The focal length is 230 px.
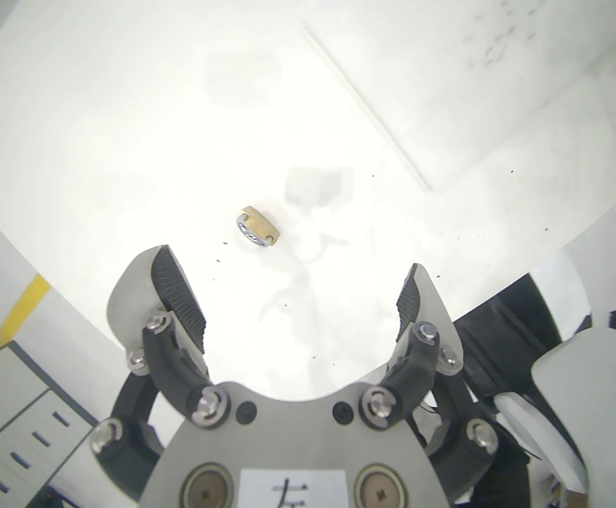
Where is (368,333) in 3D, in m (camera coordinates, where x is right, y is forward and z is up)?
(0.091, 0.296, -0.102)

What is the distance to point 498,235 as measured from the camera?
25.0 cm

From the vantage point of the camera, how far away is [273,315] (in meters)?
0.290

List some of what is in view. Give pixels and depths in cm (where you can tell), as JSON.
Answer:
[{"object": "small brass padlock", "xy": [257, 227]}, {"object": "white bench", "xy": [143, 121], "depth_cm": 21.8}]

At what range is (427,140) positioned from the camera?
21.9cm

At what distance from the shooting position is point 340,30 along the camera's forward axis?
0.628 ft

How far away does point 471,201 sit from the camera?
0.780ft

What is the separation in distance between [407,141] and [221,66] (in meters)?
0.189

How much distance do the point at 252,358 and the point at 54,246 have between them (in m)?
0.286

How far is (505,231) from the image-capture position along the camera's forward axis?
248mm

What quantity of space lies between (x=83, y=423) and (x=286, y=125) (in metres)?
1.956

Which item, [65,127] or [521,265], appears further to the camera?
[521,265]

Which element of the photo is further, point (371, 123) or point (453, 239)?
point (453, 239)

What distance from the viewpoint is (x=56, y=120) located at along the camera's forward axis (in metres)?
0.217

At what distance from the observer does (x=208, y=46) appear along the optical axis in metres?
0.197

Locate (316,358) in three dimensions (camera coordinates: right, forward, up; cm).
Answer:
(2.4, 31.1, -14.1)

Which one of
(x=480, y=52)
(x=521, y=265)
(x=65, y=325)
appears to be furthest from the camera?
(x=65, y=325)

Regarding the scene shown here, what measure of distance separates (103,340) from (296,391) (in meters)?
1.397
